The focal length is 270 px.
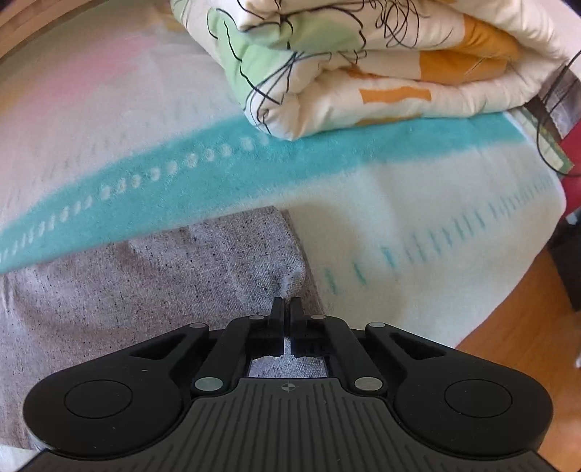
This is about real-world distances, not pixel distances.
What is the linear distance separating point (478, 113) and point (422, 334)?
32.9 cm

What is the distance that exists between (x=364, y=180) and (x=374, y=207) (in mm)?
26

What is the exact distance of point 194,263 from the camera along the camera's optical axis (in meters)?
0.163

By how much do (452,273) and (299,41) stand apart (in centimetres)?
20.4

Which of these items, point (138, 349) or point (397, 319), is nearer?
point (138, 349)

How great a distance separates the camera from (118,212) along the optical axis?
196 millimetres

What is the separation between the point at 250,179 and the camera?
0.216m

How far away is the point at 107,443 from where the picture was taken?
0.107 ft

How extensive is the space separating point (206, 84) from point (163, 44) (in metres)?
0.197

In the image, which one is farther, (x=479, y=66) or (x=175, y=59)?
(x=175, y=59)

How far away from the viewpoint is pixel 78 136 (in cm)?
23.1

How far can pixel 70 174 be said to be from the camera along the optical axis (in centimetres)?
21.2

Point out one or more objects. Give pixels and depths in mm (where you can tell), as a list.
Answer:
- dark cable (538,139)
- pants (163,275): 159 mm
- folded floral quilt (363,54)

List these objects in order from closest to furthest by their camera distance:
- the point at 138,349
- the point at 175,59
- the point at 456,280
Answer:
the point at 138,349
the point at 456,280
the point at 175,59

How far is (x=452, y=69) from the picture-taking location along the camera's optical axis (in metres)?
0.216

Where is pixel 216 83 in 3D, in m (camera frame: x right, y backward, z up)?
(-0.084, -0.271, 0.188)

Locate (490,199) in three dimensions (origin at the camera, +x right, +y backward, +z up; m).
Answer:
(0.218, -0.236, 0.050)

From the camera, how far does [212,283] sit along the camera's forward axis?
0.157 m
